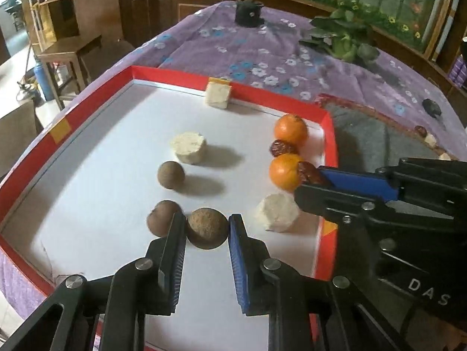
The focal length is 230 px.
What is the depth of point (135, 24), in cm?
123.6
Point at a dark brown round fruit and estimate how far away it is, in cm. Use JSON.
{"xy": [207, 229], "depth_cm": 10.8}
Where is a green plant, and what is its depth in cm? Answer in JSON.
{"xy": [340, 35], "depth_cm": 35.2}
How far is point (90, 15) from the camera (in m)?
1.150
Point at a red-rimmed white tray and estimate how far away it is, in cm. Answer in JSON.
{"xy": [71, 210], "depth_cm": 16.5}
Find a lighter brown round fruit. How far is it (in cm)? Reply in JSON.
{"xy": [160, 219], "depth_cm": 14.4}
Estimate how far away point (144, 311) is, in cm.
6.4
